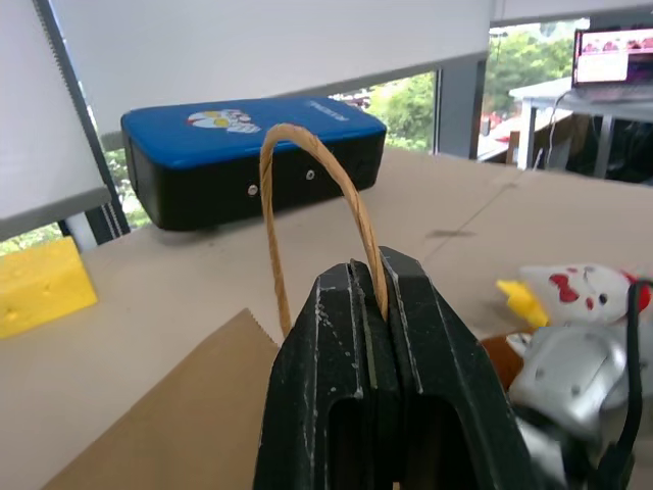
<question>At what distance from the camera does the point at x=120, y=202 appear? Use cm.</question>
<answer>68.7 centimeters</answer>
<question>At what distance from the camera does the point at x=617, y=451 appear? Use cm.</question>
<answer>18.3 centimeters</answer>
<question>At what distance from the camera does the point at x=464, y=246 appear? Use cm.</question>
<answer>46.8 centimeters</answer>
